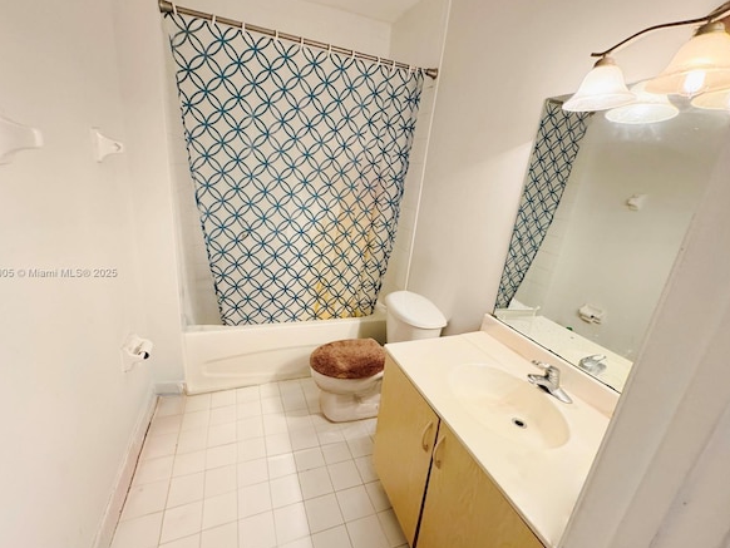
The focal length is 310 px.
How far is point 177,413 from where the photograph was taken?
1.72 metres

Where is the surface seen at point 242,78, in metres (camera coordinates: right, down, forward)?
(-0.56, -0.89, 1.41)

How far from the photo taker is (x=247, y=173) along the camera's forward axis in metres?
1.53

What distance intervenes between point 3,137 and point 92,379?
79 cm

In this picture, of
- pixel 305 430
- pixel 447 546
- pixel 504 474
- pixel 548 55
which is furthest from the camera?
pixel 305 430

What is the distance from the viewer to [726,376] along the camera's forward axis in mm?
260

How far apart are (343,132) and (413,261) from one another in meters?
0.88

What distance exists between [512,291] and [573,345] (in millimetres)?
313

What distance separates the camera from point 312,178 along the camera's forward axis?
167 cm

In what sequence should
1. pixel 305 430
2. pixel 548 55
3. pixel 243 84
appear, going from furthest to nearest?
1. pixel 305 430
2. pixel 243 84
3. pixel 548 55

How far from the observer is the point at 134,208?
58.7 inches

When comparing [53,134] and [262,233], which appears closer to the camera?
[53,134]

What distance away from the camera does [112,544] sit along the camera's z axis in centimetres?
112

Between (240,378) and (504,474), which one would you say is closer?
(504,474)

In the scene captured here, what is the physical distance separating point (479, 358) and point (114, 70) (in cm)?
189

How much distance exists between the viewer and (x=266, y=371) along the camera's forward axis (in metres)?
1.97

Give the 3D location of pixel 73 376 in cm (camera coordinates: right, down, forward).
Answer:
(-89, 31, 93)

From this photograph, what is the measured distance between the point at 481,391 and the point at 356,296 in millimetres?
1127

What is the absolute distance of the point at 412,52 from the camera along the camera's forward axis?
6.59ft

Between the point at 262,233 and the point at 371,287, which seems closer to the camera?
the point at 262,233

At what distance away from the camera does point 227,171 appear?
4.91ft

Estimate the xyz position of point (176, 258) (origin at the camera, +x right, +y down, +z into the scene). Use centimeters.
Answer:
(-100, -8, 162)

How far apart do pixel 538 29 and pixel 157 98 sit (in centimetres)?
162
